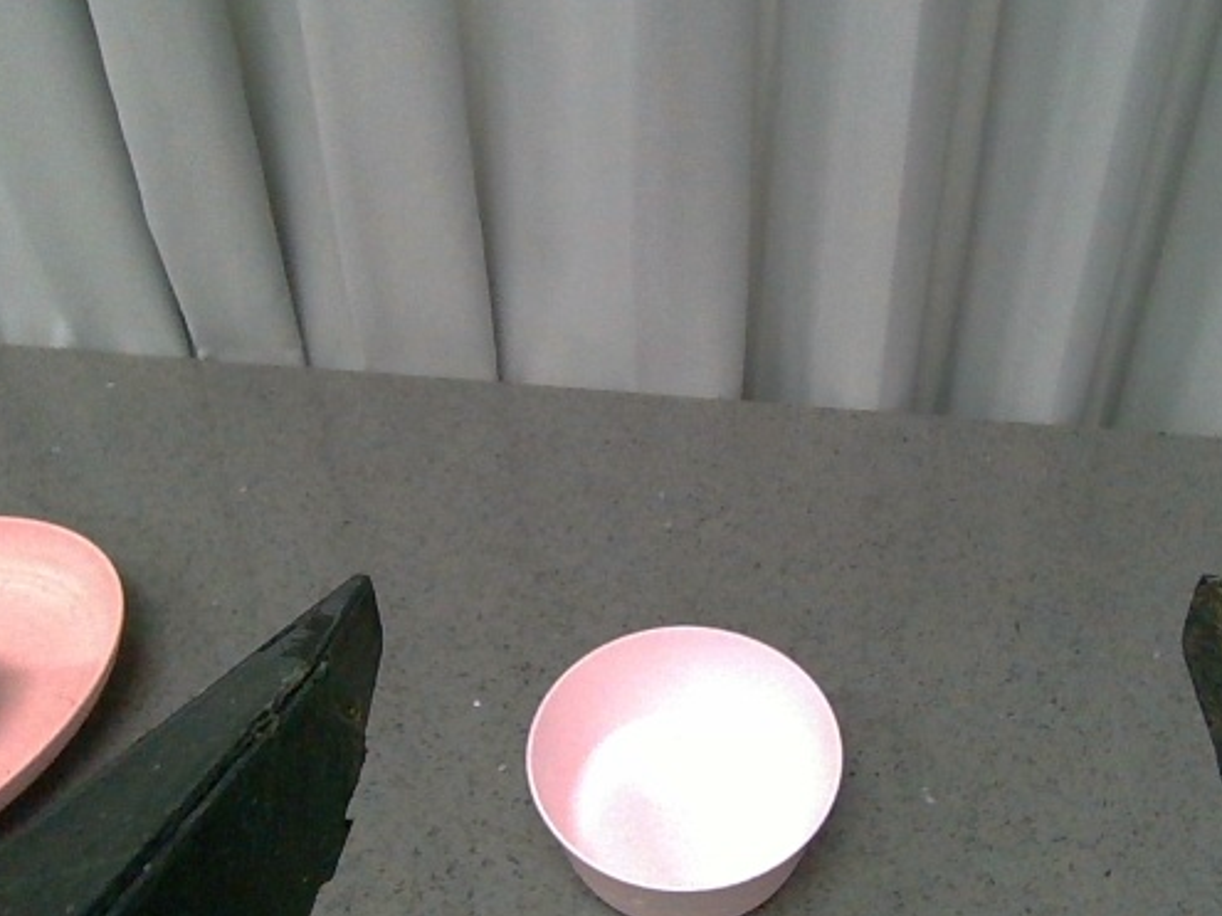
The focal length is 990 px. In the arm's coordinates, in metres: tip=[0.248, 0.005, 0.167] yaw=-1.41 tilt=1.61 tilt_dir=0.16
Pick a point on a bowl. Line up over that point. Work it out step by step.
Bowl: pixel (682, 771)
Where the gripper would land: below the picture
Error right in the picture ≈ -0.014 m
Error up in the picture ≈ 0.215 m
Picture right, in the arm's axes = (cos(yaw), sin(yaw)) = (cos(-1.41), sin(-1.41)) = (0.160, -0.987)
Picture up, in the arm's axes = (-sin(yaw), cos(yaw)) = (0.987, 0.160)
Move = error right × picture right + error up × picture up = -0.014 × (0.160, -0.987) + 0.215 × (0.987, 0.160) = (0.210, 0.048) m
Goal = tip + move = (0.248, 0.005) + (0.210, 0.048) = (0.458, 0.053) m
Length of the move = √(0.210² + 0.048²) = 0.215 m
Lined up to begin with (within 0.02 m)? 0.215 ≥ 0.02, so no
